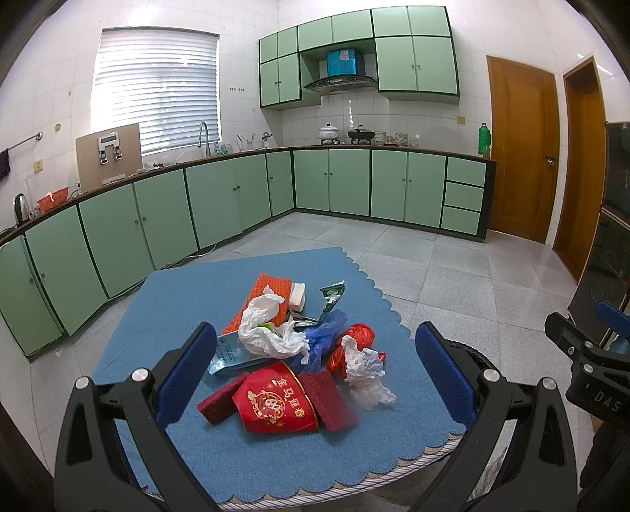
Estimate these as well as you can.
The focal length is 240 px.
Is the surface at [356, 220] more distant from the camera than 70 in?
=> Yes.
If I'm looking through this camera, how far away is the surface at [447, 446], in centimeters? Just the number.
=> 18.8
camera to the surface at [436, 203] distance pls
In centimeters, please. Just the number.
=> 203.5
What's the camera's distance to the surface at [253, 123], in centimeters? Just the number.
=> 264.5
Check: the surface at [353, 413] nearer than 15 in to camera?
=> Yes.
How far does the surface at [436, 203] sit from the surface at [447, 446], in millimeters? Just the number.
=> 2206
